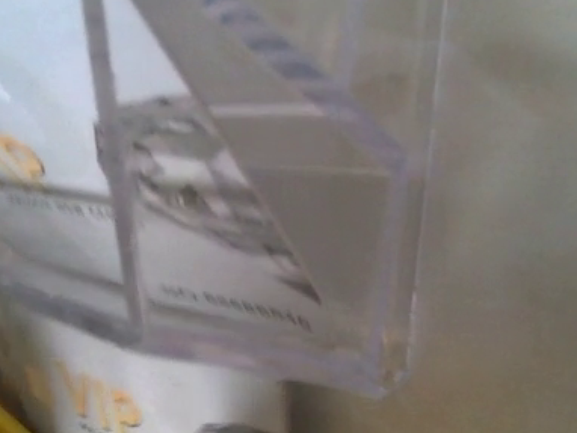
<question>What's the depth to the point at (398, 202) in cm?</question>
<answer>about 8.2 cm</answer>
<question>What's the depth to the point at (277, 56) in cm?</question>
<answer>about 9.2 cm</answer>
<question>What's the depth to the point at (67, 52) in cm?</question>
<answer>about 12.0 cm</answer>
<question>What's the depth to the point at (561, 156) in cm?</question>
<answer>about 7.0 cm</answer>
